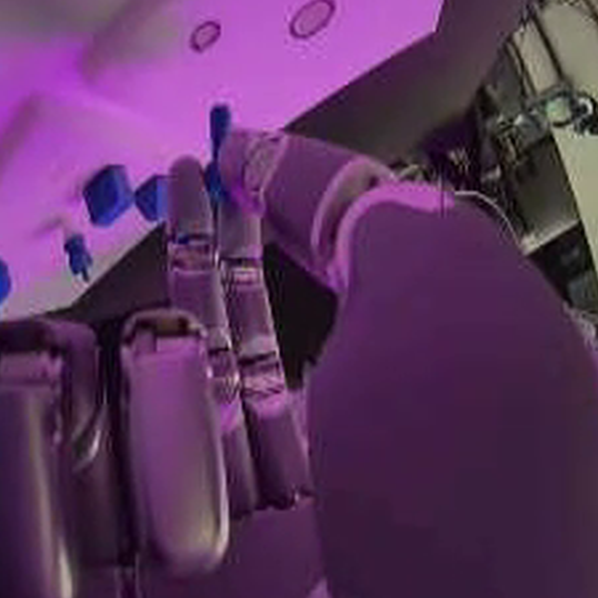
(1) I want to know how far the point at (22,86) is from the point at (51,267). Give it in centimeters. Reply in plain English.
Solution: The point at (22,86) and the point at (51,267) are 16.1cm apart.
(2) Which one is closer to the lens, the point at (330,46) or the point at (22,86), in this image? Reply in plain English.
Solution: Of the point at (330,46) and the point at (22,86), the camera is closer to the point at (22,86).
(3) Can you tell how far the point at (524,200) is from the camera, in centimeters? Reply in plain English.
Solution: The distance between the lens and the point at (524,200) is 125.8cm.
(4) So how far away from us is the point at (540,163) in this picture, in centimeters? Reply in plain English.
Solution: Seen from the camera, the point at (540,163) lies at a depth of 124.9cm.
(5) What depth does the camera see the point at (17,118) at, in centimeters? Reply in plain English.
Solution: The estimated depth of the point at (17,118) from the camera is 9.8cm.
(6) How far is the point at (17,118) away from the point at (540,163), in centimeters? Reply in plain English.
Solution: From the point at (17,118) to the point at (540,163) it is 165.3cm.
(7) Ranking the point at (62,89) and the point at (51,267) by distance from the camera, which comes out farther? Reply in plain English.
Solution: Comparing the point at (51,267) and the point at (62,89), the more distant object is the point at (51,267).
